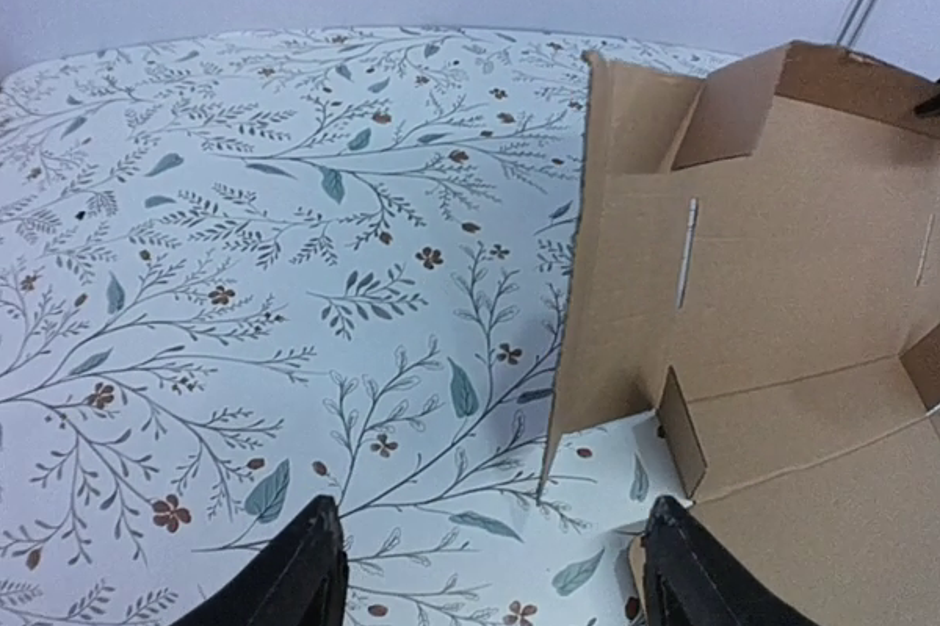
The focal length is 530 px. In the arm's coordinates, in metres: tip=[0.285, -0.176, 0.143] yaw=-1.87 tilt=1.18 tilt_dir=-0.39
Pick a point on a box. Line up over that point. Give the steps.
Box: pixel (785, 277)
Going straight down, the gripper lands at: (423, 594)
Gap right in the picture ≈ 0.188 m
Gap up in the picture ≈ 0.154 m
Picture right, in the arm's axes = (cos(yaw), sin(yaw)) = (cos(-1.87), sin(-1.87)) = (-0.295, -0.956)
Picture up, in the arm's axes = (-sin(yaw), cos(yaw)) = (0.956, -0.295)
Move = gap right * picture right + gap up * picture up = 0.188 * (-0.295, -0.956) + 0.154 * (0.956, -0.295) = (0.092, -0.225) m
New position = tip + move = (0.285, -0.176) + (0.092, -0.225) = (0.377, -0.401) m
Distance to move = sqrt(0.092^2 + (-0.225)^2) = 0.243 m
Lined up to begin with (within 0.02 m)? 0.243 >= 0.02, so no
